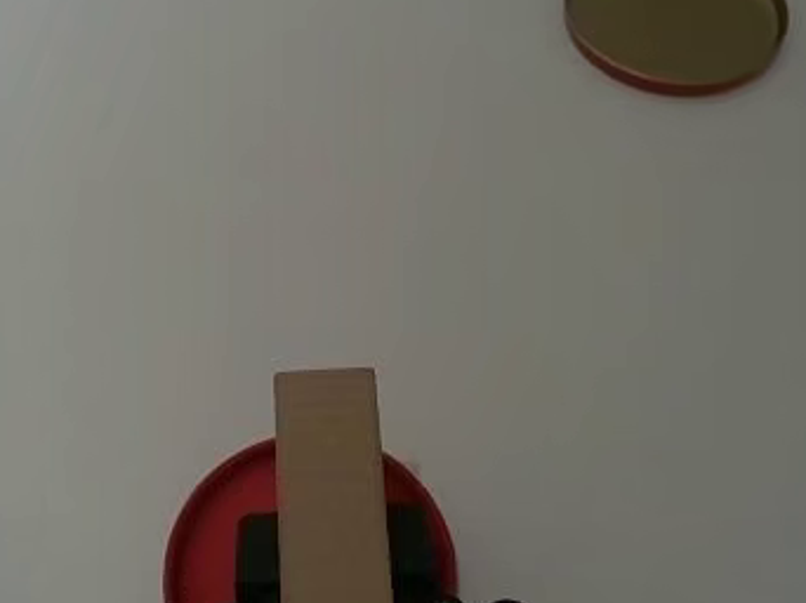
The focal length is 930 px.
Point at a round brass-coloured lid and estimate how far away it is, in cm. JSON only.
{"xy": [679, 15], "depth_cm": 29.2}
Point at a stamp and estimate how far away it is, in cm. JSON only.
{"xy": [331, 502], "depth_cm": 15.9}
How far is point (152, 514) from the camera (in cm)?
22.7
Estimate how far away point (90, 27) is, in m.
0.30
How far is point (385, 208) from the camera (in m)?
0.27
